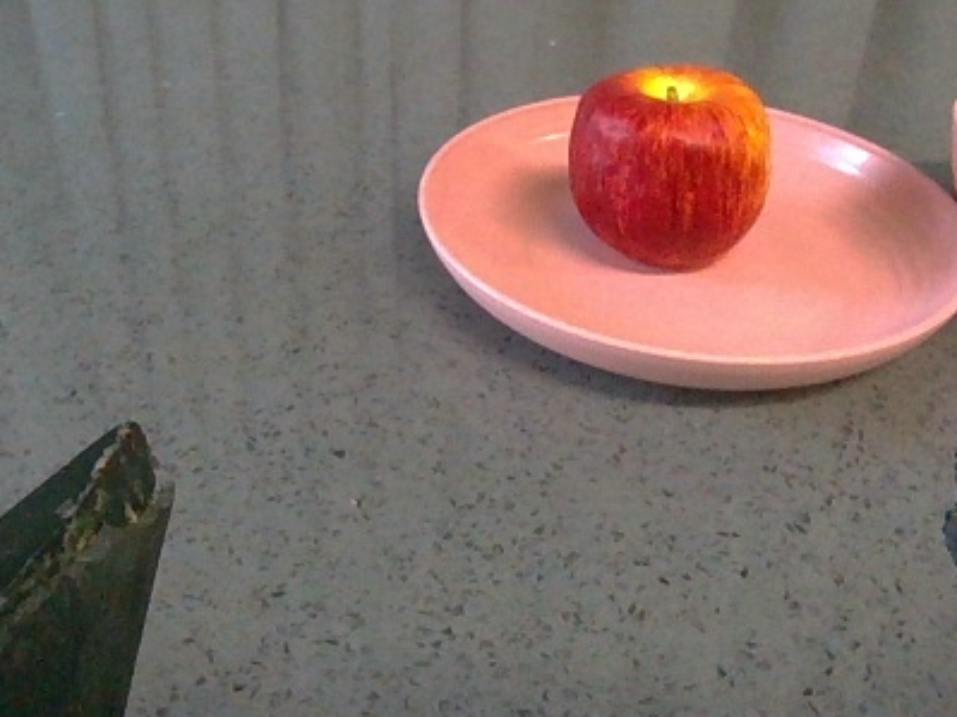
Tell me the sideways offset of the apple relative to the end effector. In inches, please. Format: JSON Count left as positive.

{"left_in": -2.4}

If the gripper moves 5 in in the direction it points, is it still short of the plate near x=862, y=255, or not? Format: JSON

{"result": true}

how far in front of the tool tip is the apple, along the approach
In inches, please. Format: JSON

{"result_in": 8.1}

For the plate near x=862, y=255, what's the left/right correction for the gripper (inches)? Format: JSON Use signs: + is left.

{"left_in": -5.6}

